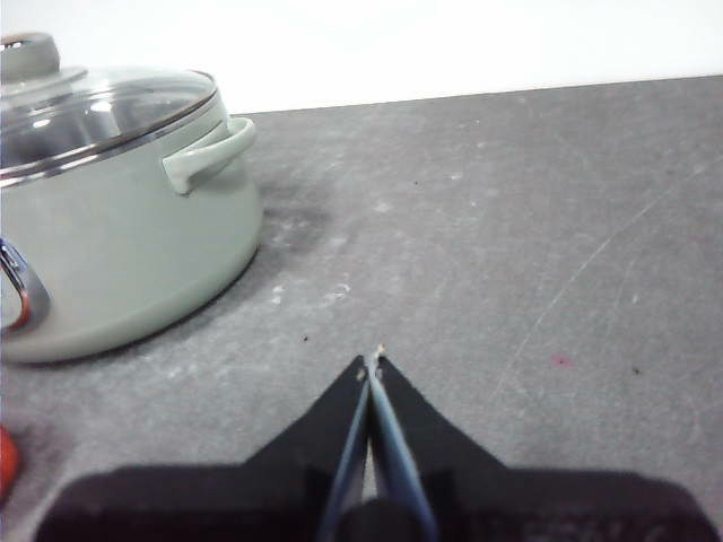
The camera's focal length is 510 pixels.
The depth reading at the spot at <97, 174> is 28.8 cm.
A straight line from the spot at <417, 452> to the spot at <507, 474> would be 2.8 cm long.
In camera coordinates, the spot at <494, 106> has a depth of 66.4 cm.
